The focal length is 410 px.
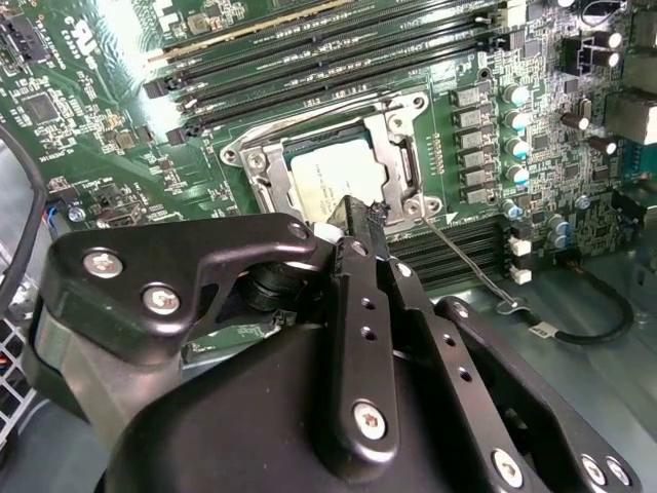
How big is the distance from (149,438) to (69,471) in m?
0.22

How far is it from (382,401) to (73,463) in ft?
0.76

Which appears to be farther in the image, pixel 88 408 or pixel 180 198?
pixel 180 198

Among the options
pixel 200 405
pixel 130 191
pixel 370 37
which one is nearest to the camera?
pixel 200 405

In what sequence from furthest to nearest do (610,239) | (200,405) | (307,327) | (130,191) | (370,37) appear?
(610,239), (130,191), (370,37), (307,327), (200,405)

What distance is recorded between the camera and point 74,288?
0.06m

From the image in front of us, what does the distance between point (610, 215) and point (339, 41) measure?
0.18 metres

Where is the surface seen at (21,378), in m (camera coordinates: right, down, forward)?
(-0.177, 0.078, 0.233)

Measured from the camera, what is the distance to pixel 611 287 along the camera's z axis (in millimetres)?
211

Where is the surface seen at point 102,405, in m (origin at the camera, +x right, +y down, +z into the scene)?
(-0.036, 0.025, 0.064)

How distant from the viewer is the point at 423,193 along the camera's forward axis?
0.705 ft

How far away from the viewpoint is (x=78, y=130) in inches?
7.44

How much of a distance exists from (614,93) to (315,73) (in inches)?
5.59

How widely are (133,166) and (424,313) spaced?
164 millimetres

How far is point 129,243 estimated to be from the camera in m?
0.08

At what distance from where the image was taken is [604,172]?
0.703 ft

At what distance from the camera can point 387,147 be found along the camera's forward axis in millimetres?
193

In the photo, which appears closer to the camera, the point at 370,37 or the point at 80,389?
the point at 80,389

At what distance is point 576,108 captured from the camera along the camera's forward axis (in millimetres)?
197

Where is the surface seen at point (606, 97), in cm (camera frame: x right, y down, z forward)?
(13.4, -7.1, 19.3)

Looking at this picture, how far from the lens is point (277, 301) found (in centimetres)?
10.8

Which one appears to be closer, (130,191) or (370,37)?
(370,37)

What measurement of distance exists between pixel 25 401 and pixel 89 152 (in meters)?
0.15
